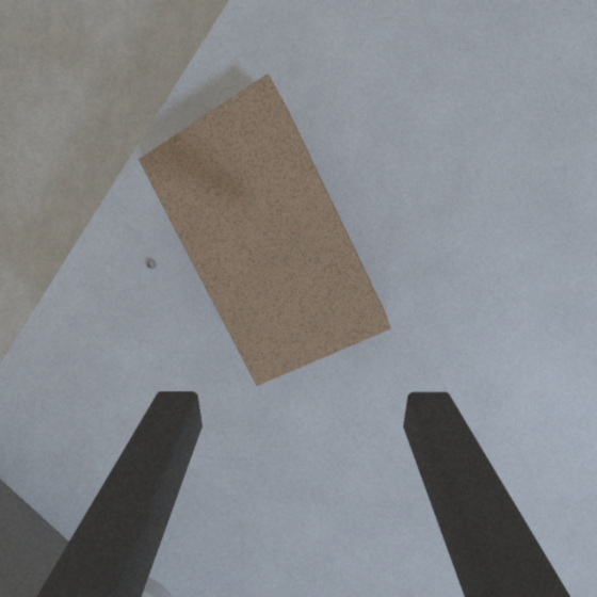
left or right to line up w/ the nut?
Pretty sure it's left.

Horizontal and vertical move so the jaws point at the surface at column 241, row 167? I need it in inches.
I'd say 1.9 inches left and 2.5 inches up.

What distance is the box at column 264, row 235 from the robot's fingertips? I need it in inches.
My estimate: 7.7 inches.

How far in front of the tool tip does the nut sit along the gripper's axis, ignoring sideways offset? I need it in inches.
Still 11.0 inches.

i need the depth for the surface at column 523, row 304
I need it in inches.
Looks like 13.0 inches.

